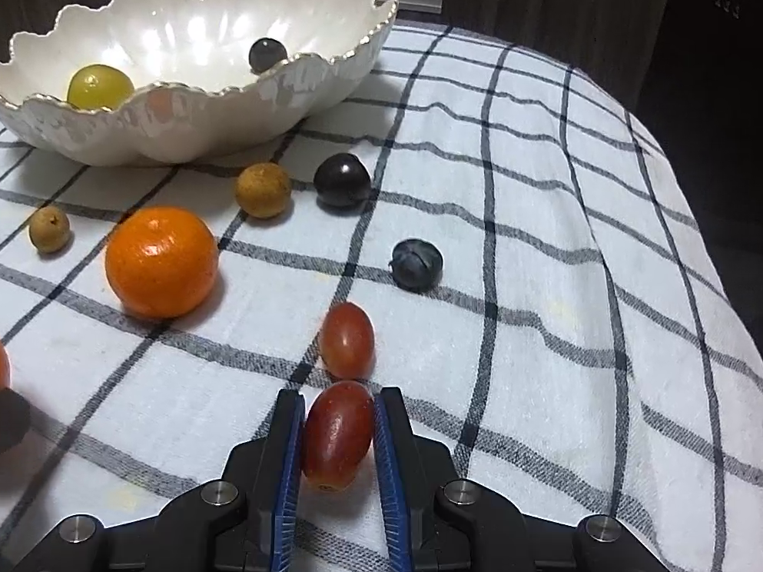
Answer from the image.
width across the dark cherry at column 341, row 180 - 2.6 centimetres
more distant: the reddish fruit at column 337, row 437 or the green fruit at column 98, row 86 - The green fruit
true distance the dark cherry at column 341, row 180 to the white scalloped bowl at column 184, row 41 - 26.0 centimetres
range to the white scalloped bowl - 36.5 centimetres
